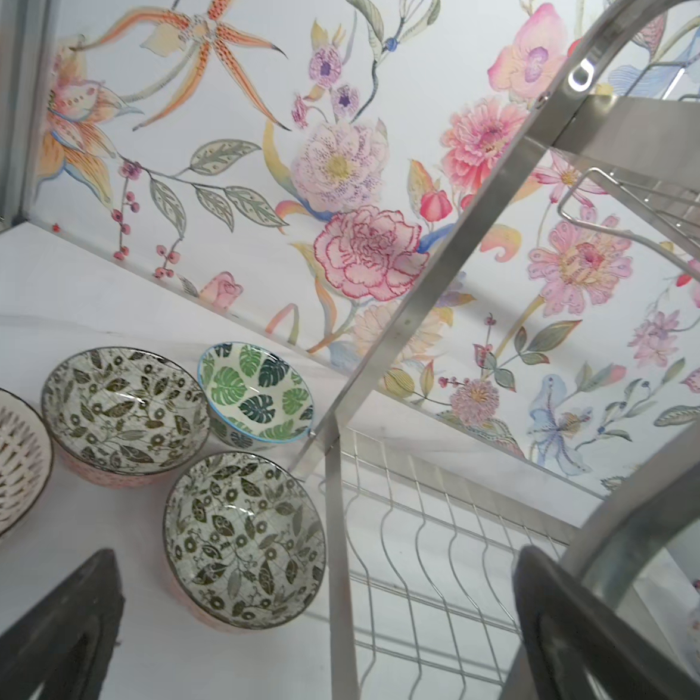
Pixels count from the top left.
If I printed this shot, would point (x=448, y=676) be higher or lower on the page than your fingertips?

lower

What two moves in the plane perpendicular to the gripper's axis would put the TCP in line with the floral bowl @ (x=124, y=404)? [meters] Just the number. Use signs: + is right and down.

[-0.166, 0.109]

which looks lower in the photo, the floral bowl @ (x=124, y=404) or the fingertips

the fingertips

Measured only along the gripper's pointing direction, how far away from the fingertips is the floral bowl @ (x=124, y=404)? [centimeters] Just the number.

22.2

